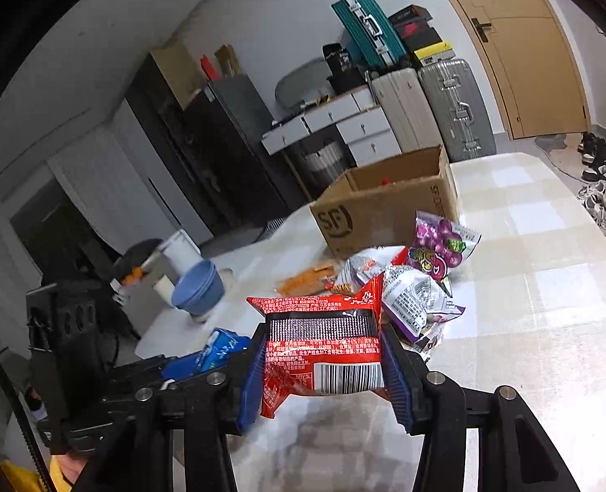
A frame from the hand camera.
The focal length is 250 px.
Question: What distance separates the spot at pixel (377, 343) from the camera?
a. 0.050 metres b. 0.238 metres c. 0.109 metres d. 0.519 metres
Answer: c

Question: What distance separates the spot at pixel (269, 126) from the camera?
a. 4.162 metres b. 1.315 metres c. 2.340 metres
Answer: c

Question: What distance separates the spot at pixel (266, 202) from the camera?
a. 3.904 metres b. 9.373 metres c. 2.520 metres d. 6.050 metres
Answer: c

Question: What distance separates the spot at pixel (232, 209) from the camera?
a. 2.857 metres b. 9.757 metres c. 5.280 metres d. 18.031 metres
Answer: a

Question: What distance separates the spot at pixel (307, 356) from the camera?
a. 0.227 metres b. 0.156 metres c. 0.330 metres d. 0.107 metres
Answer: d

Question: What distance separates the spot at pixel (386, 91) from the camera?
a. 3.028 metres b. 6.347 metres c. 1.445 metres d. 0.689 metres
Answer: c

